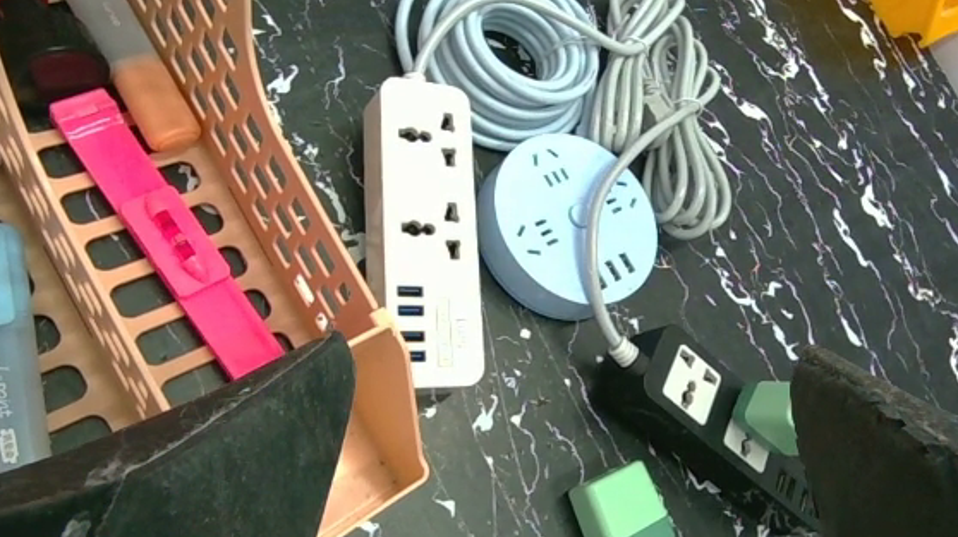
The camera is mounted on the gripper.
Hauling the white adapter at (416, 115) over to the green cube at (624, 518), which side of the white adapter is the leading side, left or right? right
If you slide a sheet of paper up over the printed photo from its bottom edge, which of the green plug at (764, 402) or the green cube at (624, 518) gets hidden first? the green cube
Seen by the camera, which item is not farther right, the black power strip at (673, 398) or the white adapter? the white adapter
For a person standing where the camera is and facing the same way, which hand, right or left, is farther from the green plug? left
